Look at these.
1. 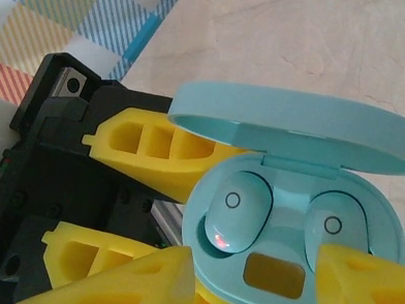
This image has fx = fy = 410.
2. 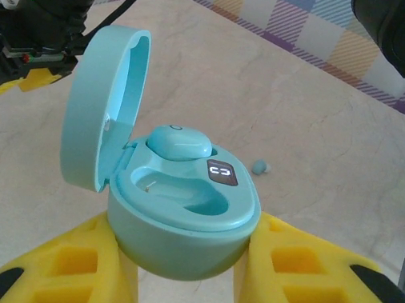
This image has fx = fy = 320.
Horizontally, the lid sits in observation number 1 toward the right.
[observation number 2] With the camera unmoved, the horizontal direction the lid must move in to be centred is right.
